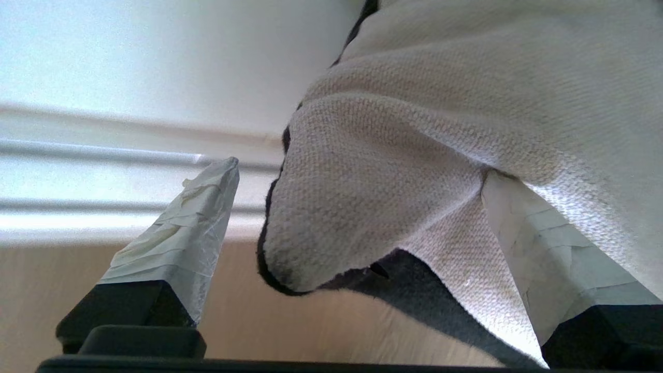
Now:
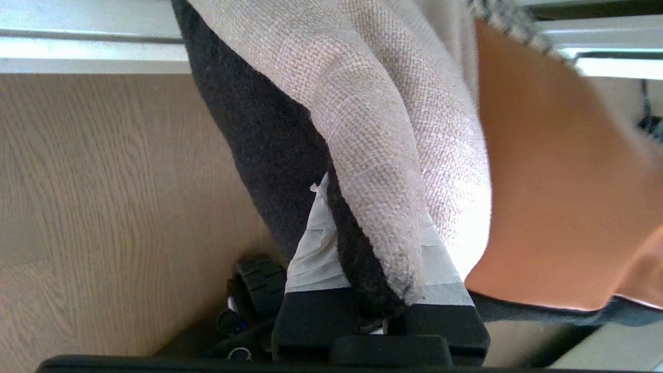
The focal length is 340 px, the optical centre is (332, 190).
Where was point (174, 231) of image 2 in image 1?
[251, 339]
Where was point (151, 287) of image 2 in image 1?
out of view
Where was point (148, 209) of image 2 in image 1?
[234, 313]
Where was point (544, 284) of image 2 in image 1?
out of view
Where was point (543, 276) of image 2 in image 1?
out of view
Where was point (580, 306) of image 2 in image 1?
out of view
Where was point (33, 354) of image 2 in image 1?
out of view
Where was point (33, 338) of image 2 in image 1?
out of view
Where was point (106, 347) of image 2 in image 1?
out of view
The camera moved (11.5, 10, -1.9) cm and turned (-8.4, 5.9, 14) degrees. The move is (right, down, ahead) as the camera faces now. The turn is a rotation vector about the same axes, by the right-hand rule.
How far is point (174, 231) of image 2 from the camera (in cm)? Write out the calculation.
Same point in image 1: (251, 339)
Lens distortion: small
With the camera's turn undone = (251, 339) rotated by (8.4, -5.9, -14) degrees = (251, 304)
Parallax in x = 251 − 174 = 77 px
Pixels from centre = 251 − 332 = -81 px
Depth = (focal length × move right − pixels from centre × move ahead) / parallax = (340 × 11.5 − (-81) × (-1.9)) / 77 = (3910 − 153.9) / 77 = 3756.1 / 77 = 48.8 cm
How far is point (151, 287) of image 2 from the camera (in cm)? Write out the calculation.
Same point in image 1: out of view, so can't triangulate
Depth ≈ 49.4 cm
